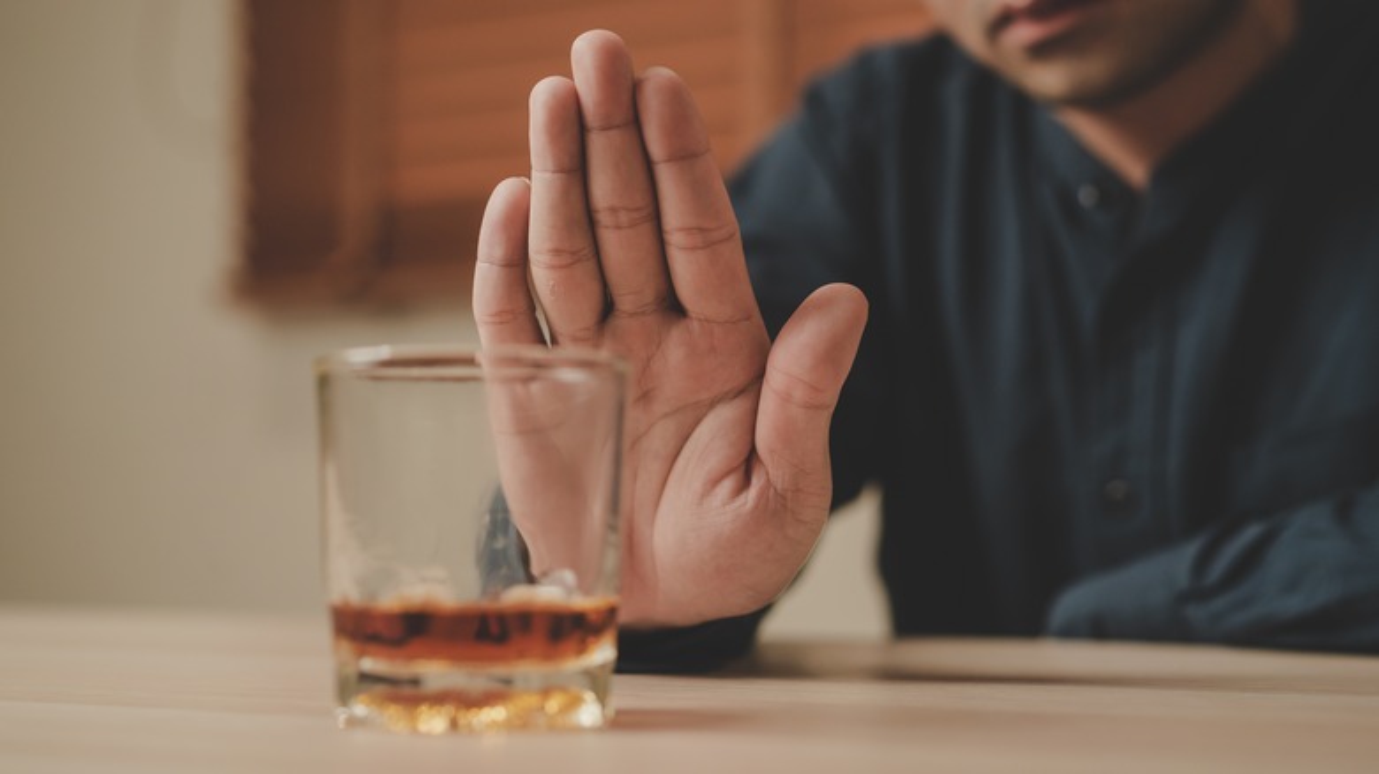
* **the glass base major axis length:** 6.8 cm
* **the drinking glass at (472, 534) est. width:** 7.6 cm
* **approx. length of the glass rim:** 7.9 cm
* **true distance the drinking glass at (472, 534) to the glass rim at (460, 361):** 4.5 cm
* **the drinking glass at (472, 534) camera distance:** 54.7 cm
